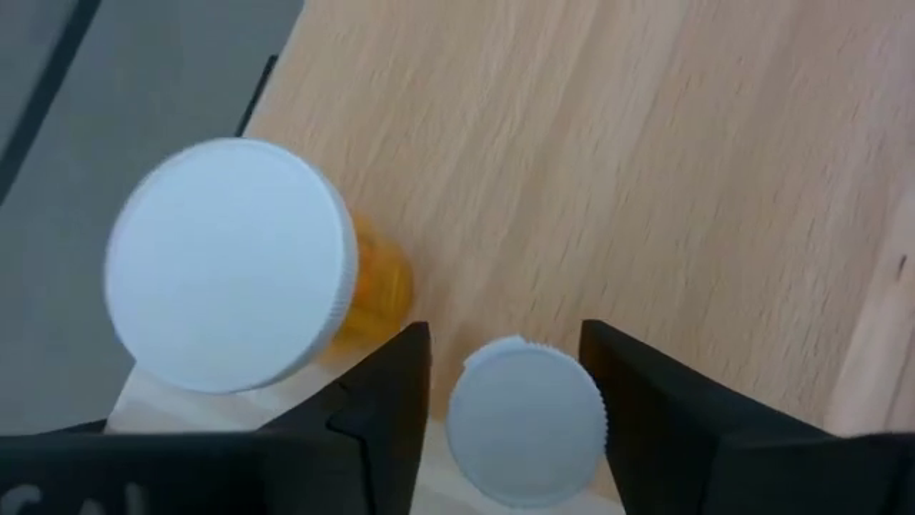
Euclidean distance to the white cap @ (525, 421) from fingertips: 3.6 centimeters
